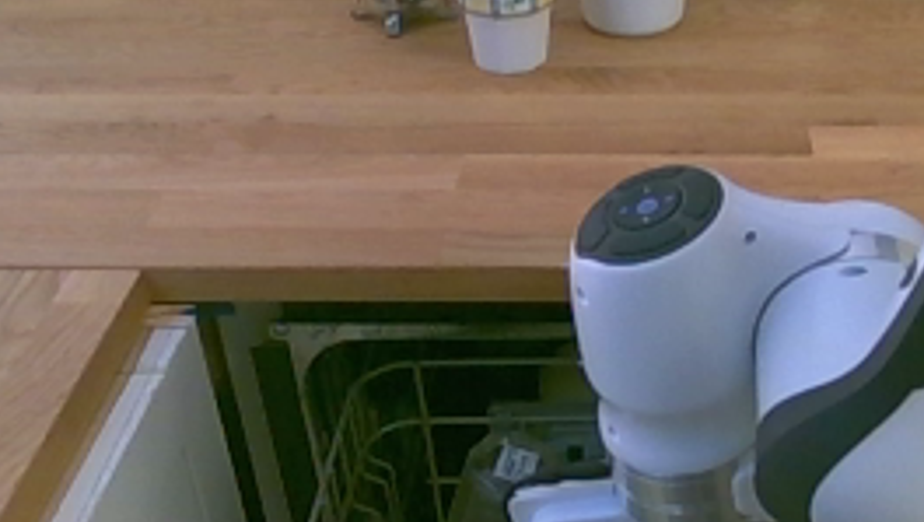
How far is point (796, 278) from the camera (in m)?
0.632
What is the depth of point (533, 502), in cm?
74.7
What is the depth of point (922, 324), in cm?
53.3
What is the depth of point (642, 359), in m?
0.627
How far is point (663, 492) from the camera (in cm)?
68.7
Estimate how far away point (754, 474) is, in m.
0.691
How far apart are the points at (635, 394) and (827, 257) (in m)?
0.107
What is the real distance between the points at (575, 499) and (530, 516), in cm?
2.6
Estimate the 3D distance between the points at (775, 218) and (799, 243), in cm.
1.6
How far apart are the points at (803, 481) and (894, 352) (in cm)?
6.8
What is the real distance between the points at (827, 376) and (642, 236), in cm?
10.4
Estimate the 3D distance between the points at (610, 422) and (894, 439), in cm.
17.0
